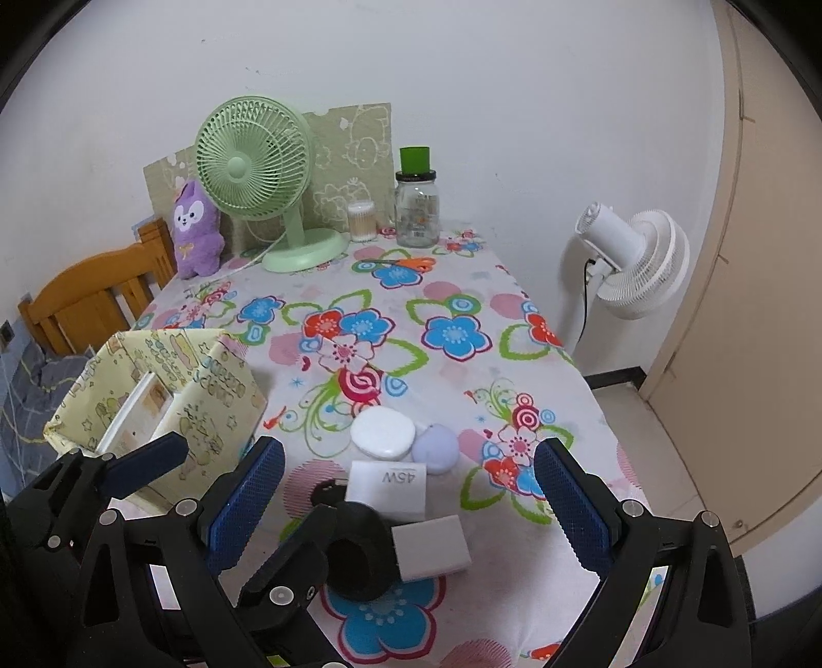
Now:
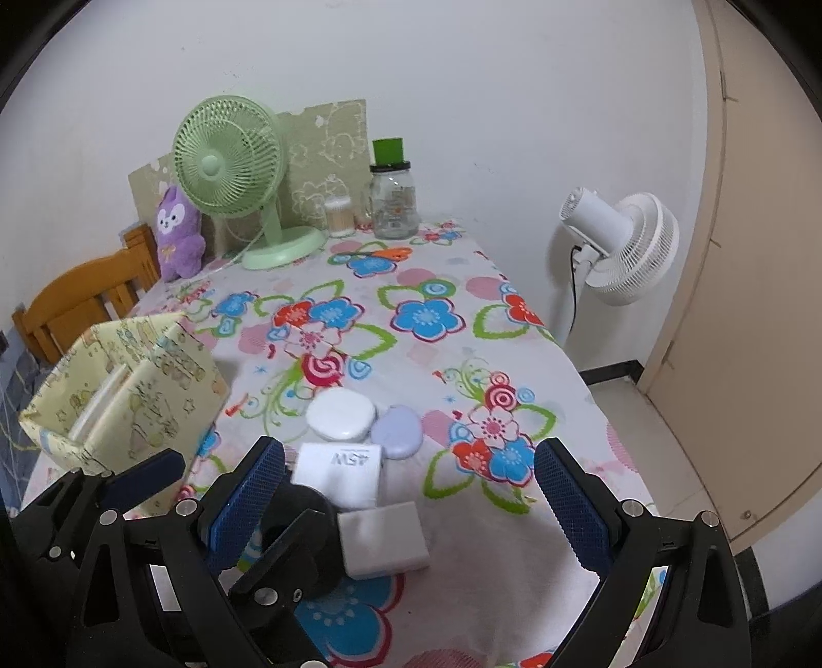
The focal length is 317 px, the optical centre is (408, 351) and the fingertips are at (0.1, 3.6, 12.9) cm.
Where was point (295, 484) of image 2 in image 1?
[349, 501]
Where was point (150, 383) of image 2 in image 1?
[197, 404]
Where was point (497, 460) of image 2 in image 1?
[524, 476]
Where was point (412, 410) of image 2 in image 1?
[448, 428]
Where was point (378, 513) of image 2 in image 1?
[425, 525]
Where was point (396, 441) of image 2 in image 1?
[435, 458]
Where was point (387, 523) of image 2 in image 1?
[432, 533]
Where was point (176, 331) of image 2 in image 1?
[219, 350]
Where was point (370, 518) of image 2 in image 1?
[418, 529]
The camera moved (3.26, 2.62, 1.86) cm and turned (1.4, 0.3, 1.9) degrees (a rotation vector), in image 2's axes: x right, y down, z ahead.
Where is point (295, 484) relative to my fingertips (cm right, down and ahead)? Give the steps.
Same point in image 1: (349, 501)
Lens distortion: too large to triangulate
Depth by eye ≈ 17.8 cm
Right of the camera ≈ -7.1 cm
Down from the camera ≈ 8.3 cm
Offset = (right, down, depth) - fingertips = (-7.1, 8.3, 17.8) - (0.1, 3.6, 12.9) = (-7.2, 4.7, 4.9) cm
If I closed now, would that point be between the fingertips? no
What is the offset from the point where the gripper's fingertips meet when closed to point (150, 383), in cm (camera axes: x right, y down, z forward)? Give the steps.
Same point in image 1: (197, 404)
Lens distortion: too large to triangulate
Depth by eye ≈ 17.3 cm
Right of the camera ≈ -18.7 cm
Down from the camera ≈ 2.3 cm
Offset = (right, down, depth) - fingertips = (-18.7, 2.3, 17.3) - (0.1, 3.6, 12.9) = (-18.8, -1.3, 4.4) cm
If I closed now, would that point be between the fingertips? no
